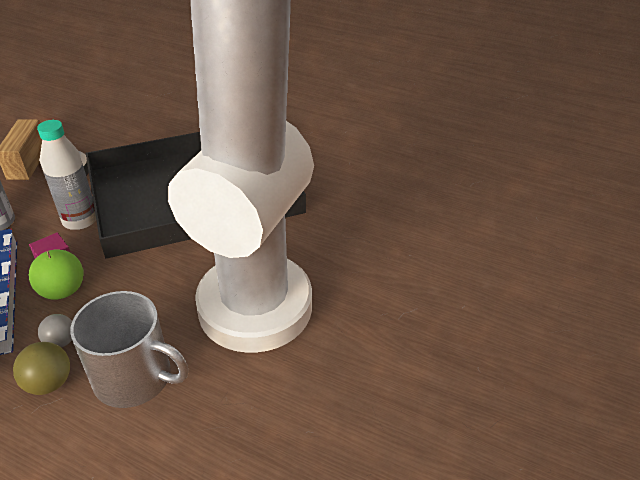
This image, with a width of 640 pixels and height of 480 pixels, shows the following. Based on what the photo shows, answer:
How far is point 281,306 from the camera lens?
739mm

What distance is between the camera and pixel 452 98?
117.5 cm

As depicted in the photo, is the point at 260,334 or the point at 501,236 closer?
the point at 260,334

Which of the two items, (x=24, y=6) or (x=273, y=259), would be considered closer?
(x=273, y=259)

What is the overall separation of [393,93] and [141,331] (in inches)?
27.39

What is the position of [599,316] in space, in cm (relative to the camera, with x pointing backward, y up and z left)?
(-77.7, -9.5, -34.6)

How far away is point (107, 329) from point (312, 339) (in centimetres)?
23.4

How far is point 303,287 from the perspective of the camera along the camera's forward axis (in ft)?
2.502

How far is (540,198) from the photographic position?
0.952 m

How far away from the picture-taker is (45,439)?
0.648 m

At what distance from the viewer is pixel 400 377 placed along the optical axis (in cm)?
70.8

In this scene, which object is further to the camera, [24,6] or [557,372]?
[24,6]

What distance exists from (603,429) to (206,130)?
0.509m

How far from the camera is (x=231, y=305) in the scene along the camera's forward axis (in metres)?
0.727

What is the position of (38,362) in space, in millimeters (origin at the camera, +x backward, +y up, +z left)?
(-655, -128, 294)

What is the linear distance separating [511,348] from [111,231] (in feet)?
1.830

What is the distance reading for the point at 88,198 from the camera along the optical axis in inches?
34.57
